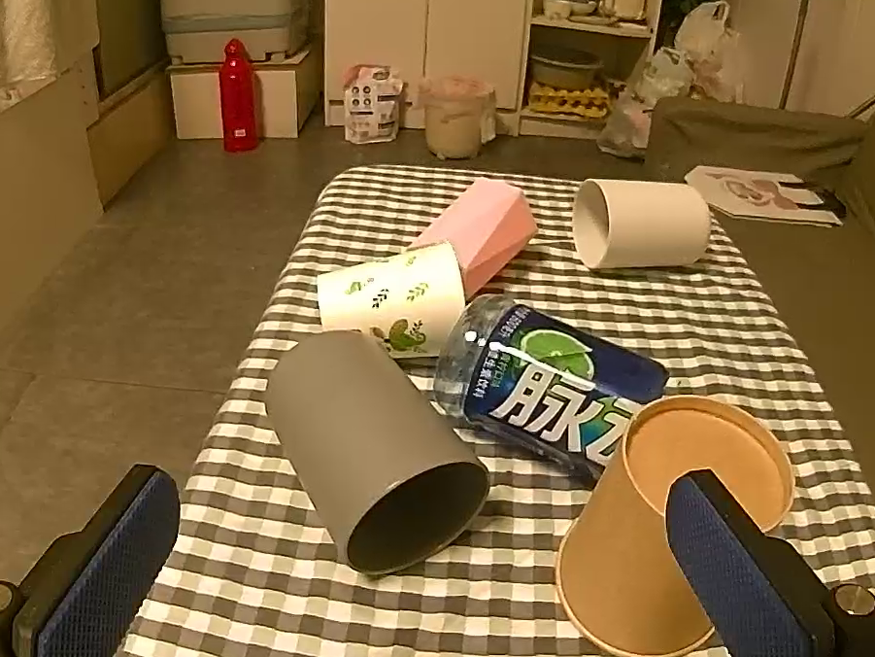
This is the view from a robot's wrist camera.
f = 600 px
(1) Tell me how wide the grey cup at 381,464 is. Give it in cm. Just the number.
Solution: 6.4
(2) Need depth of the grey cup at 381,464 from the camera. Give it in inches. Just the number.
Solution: 8.7
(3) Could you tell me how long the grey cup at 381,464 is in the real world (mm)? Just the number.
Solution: 115
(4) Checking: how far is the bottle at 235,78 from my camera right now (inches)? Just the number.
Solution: 70.2
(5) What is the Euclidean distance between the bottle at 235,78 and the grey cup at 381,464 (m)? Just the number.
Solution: 1.845
